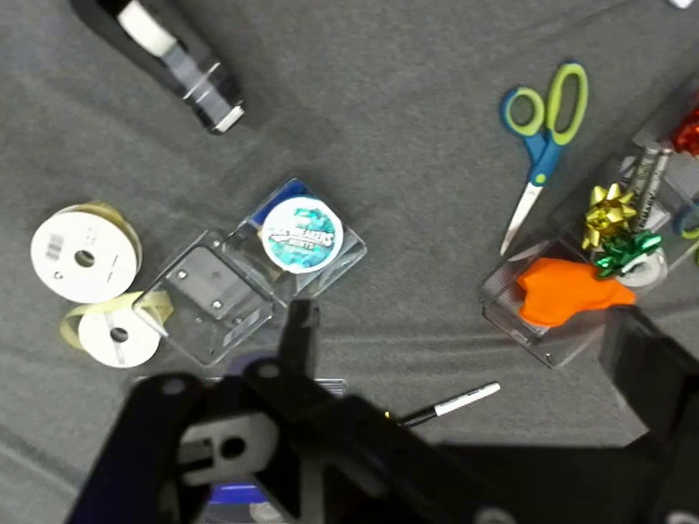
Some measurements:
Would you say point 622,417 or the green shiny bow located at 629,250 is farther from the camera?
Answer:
Point 622,417.
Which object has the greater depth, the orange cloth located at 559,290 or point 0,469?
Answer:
Point 0,469.
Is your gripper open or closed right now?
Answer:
Open
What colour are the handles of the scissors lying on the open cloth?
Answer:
Blue and lime green
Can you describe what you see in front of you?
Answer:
I see a grey cloth surface with scissors, a tape dispenser, ribbon spools, a marker, a round container of mints and clear plastic trays holding gift bows and an orange item, with my dark gripper at the bottom.
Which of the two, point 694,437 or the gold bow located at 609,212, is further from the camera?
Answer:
The gold bow located at 609,212.
